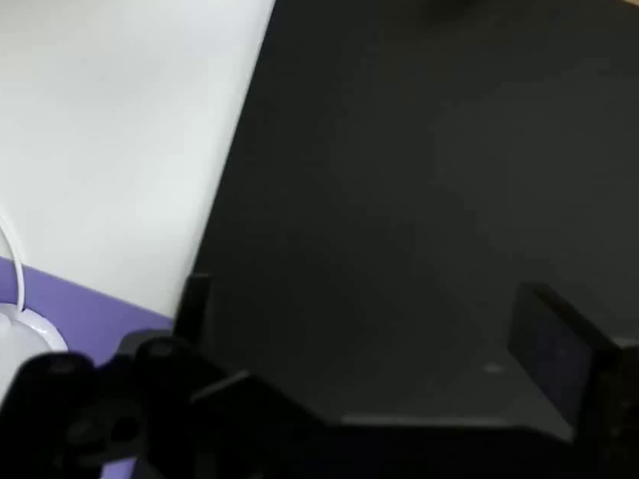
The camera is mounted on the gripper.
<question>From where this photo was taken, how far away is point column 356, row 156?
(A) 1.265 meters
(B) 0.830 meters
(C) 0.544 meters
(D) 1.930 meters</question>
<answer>(C)</answer>
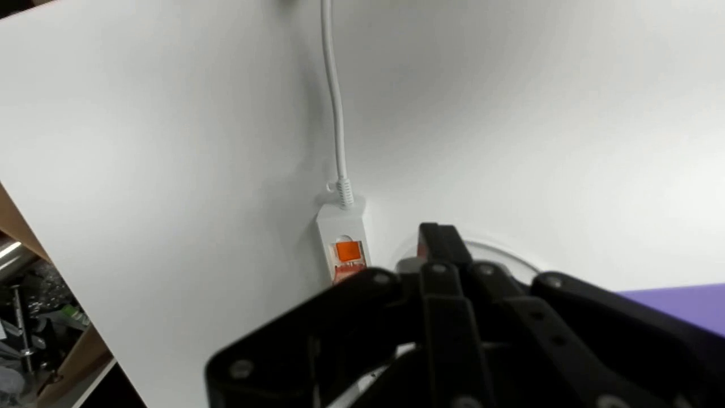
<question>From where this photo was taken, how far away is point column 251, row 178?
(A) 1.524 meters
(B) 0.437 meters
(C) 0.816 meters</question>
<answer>(B)</answer>
